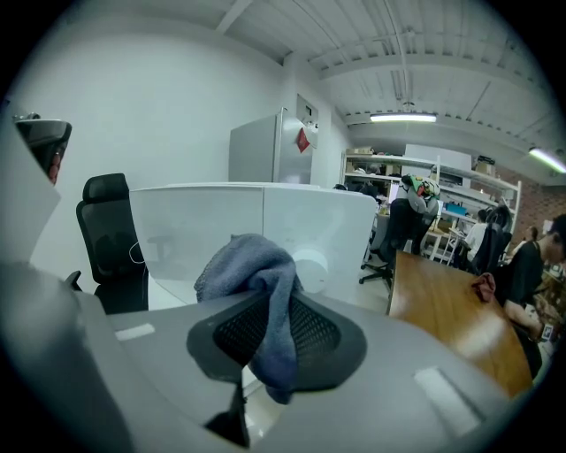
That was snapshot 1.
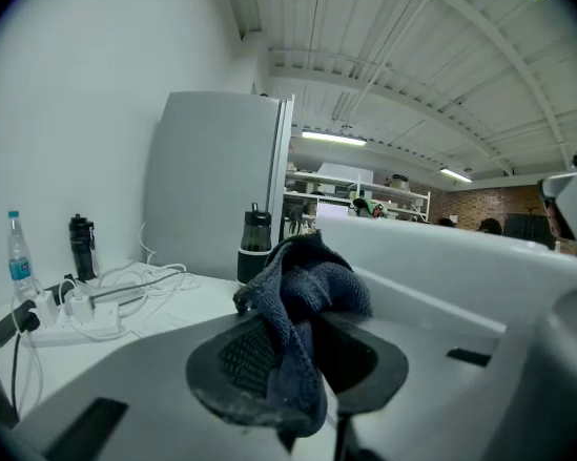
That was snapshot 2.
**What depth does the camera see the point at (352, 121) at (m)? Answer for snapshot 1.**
Approximately 2.483 m.

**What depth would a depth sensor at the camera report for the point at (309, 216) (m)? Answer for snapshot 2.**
That's 3.031 m.

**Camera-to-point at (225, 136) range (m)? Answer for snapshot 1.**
Around 1.044 m.

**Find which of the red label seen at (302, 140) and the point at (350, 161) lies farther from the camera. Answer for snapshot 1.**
That's the point at (350, 161).

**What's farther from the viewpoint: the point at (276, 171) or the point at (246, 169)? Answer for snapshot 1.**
The point at (246, 169) is further.

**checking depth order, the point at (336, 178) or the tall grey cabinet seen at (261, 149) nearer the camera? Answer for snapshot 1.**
The tall grey cabinet seen at (261, 149) is nearer.

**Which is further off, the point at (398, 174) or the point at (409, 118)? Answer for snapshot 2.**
The point at (398, 174) is further away.

